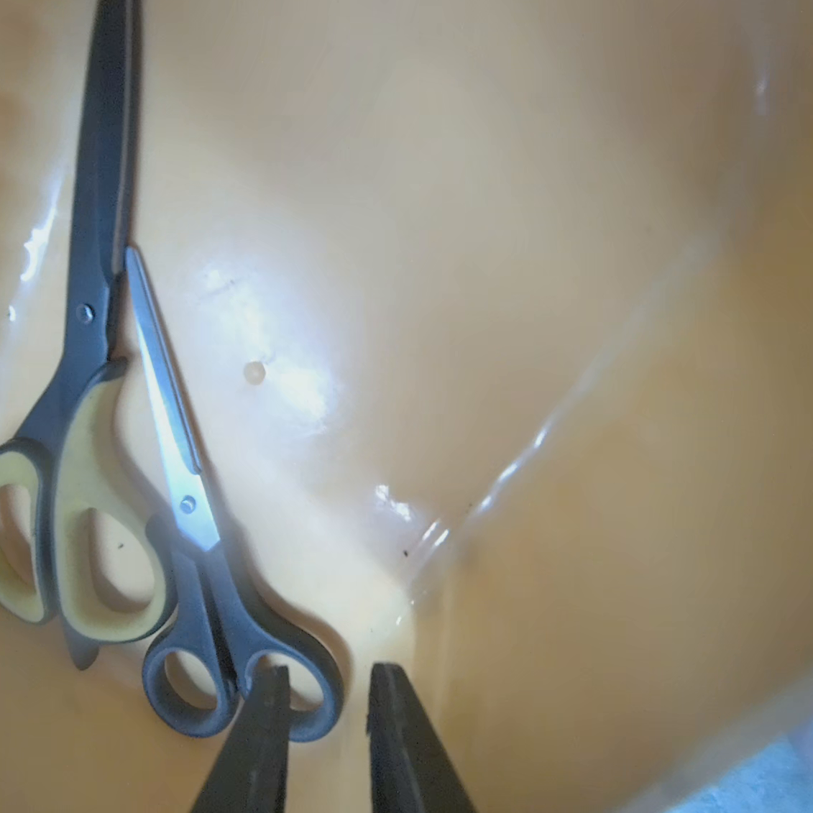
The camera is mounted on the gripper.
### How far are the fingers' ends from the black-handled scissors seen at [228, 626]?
6.7 centimetres

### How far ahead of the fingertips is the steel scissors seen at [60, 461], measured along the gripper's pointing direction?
5.6 centimetres

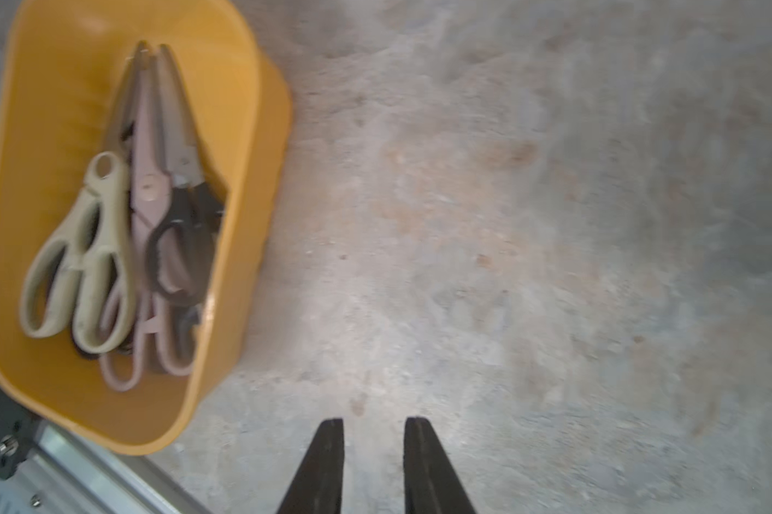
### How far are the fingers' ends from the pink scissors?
20.1 centimetres

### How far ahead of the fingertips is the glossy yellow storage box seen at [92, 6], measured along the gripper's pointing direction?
19.1 centimetres

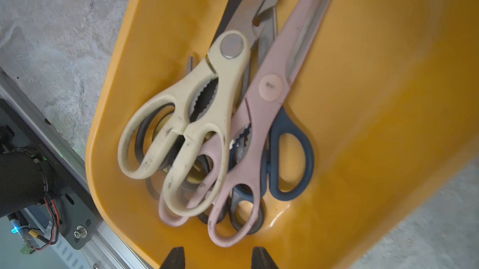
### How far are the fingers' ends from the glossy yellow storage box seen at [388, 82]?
14.8 centimetres

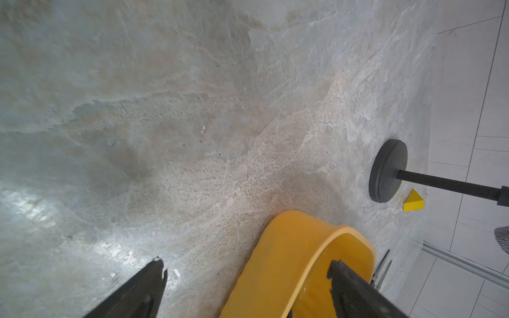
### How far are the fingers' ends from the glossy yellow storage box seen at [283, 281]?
7.1 centimetres

